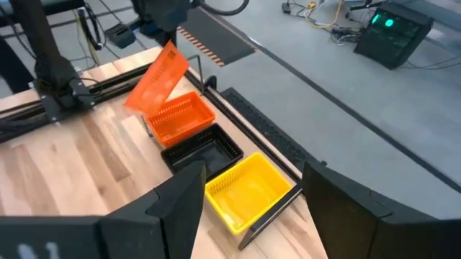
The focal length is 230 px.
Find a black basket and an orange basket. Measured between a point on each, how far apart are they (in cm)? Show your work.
Black basket: at (210, 147), depth: about 61.4 cm
Orange basket: at (184, 116), depth: about 66.4 cm
Difference in the image plane: about 11.6 cm
Depth difference = 66.4 - 61.4 = 5.0 cm
Straight-line distance = sqrt(difference in the image plane^2 + depth difference^2) = sqrt(11.6^2 + 5.0^2) = 12.6 cm
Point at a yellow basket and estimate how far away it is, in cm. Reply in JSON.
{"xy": [248, 188], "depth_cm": 54.5}
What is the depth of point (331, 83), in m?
2.318
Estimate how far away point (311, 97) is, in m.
2.155
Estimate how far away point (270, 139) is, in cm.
105.6
